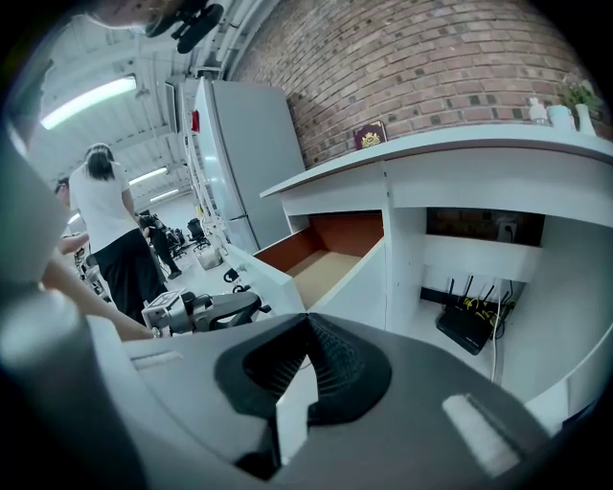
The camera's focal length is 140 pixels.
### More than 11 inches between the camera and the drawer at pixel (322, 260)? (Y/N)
Y

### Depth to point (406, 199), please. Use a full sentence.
The estimated depth of point (406, 199) from the camera is 7.6 inches.

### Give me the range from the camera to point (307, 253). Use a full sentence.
The camera's distance to point (307, 253) comes out to 19.0 inches.

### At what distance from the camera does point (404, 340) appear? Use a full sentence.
Point (404, 340) lies at roughly 2.3 inches from the camera.

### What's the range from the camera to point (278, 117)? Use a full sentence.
The estimated depth of point (278, 117) from the camera is 28.9 inches.

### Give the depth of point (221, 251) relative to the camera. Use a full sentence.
The camera's distance to point (221, 251) comes out to 87.6 inches.

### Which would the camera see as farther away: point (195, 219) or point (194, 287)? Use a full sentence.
Comparing how far point (195, 219) and point (194, 287) are from the camera, the farther is point (195, 219).

